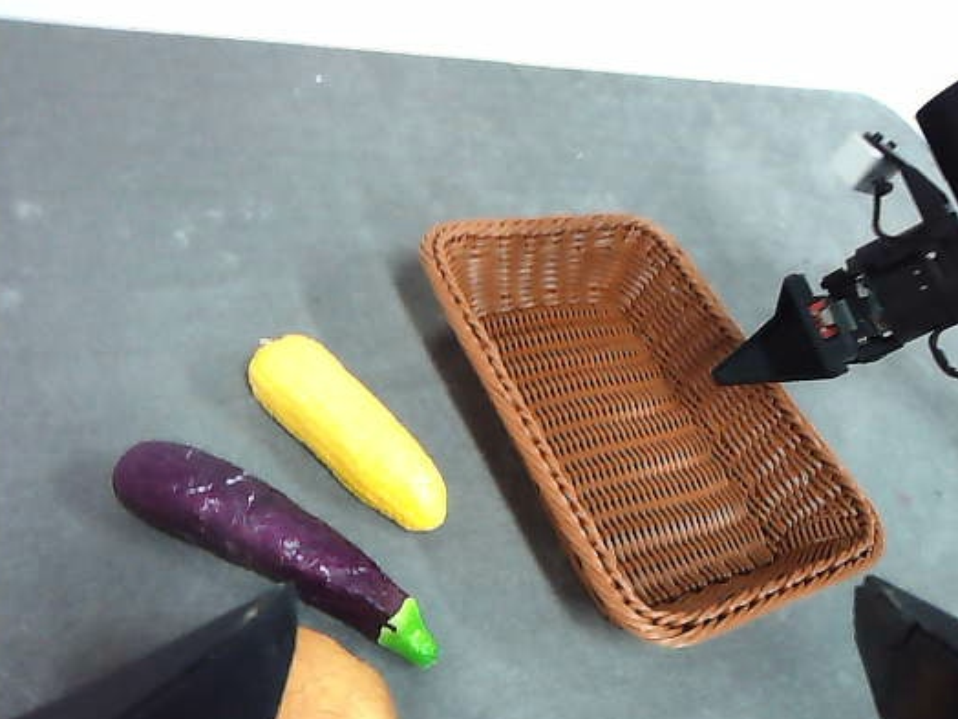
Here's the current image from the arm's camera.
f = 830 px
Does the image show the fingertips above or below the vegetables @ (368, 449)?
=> below
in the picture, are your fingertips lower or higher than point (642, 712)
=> higher
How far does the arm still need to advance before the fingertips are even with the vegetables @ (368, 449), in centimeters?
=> 28.3 cm
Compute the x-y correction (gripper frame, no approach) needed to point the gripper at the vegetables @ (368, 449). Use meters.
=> left 0.108 m; down 0.082 m
